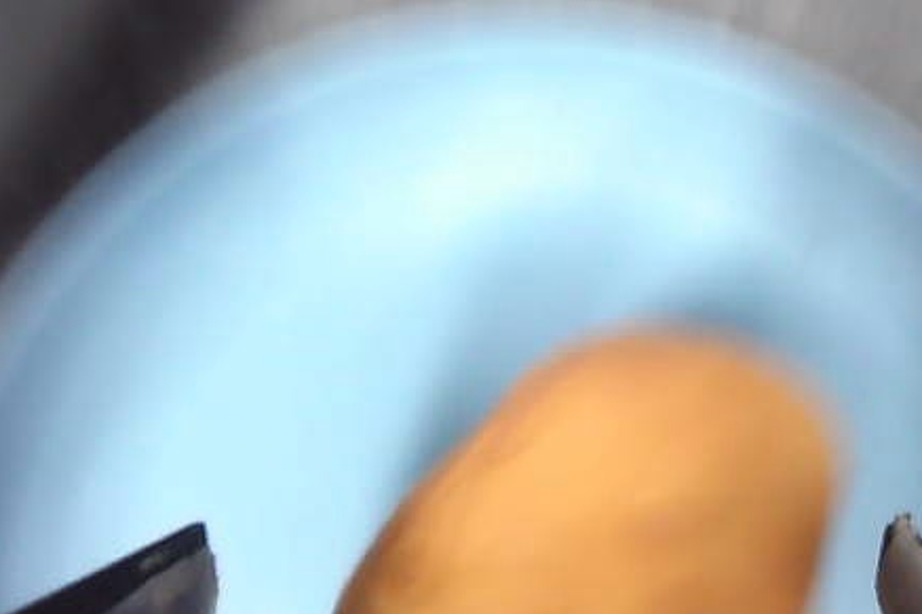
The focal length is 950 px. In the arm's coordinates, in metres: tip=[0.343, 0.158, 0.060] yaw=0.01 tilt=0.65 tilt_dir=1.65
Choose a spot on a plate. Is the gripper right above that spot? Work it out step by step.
Plate: pixel (389, 222)
Where the gripper would land: (549, 549)
Offset right in the image ≈ -0.032 m
Offset up in the image ≈ 0.063 m
Image right, in the arm's axes = (cos(yaw), sin(yaw)) = (cos(0.01), sin(0.01)) = (1.000, 0.010)
Image up, in the arm's axes = (-sin(yaw), cos(yaw)) = (-0.010, 1.000)
Move = offset right × image right + offset up × image up = -0.032 × (1.000, 0.010) + 0.063 × (-0.010, 1.000) = (-0.033, 0.063) m
New position = tip + move = (0.343, 0.158) + (-0.033, 0.063) = (0.310, 0.221) m
Distance to move = √((-0.033)² + 0.063²) = 0.071 m
Lined up (within 0.02 m)? 0.071 ≥ 0.02, so no
